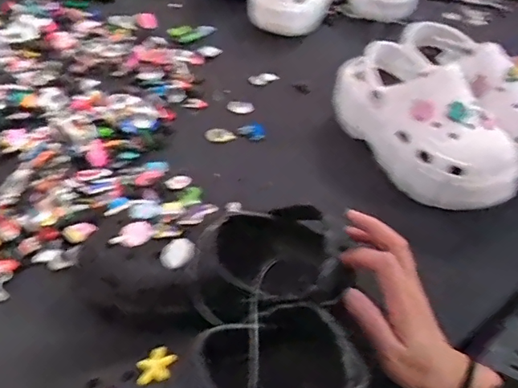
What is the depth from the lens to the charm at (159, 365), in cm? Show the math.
Opposite edges: (137, 362), (175, 362)
Real span parallel to the image plane ≈ 2.7 cm
Span in the image = 175 - 137 = 38 px
Focal length ≈ 510 px
Depth = focal length · real span / span in the image = 510 · 2.7 / 38 = 36.2 cm
